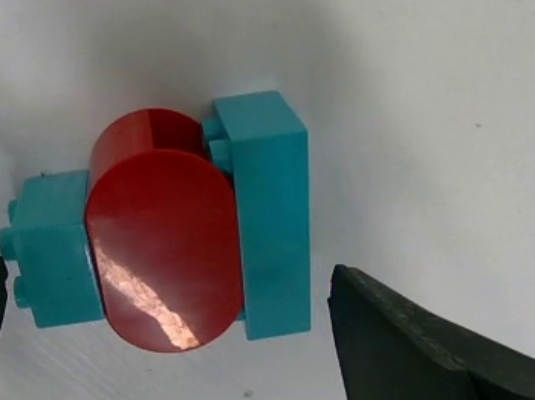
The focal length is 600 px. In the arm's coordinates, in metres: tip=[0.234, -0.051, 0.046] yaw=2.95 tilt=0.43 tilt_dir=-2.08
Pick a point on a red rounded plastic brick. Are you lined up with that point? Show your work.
Red rounded plastic brick: pixel (165, 241)
Spot straight below the gripper: (160, 260)
Gap right in the picture ≈ 0.002 m
Gap up in the picture ≈ 0.005 m
Picture right, in the arm's axes = (cos(yaw), sin(yaw)) = (cos(2.95), sin(2.95)) = (-0.982, 0.190)
Picture up, in the arm's axes = (-sin(yaw), cos(yaw)) = (-0.190, -0.982)
Move = gap right · picture right + gap up · picture up = 0.002 · (-0.982, 0.190) + 0.005 · (-0.190, -0.982) = (-0.003, -0.005) m
Target = tip + move = (0.234, -0.051) + (-0.003, -0.005) = (0.231, -0.056) m
Length of the move = √((-0.003)² + (-0.005)²) = 0.006 m
Lined up (within 0.02 m)? 0.006 < 0.02, so yes
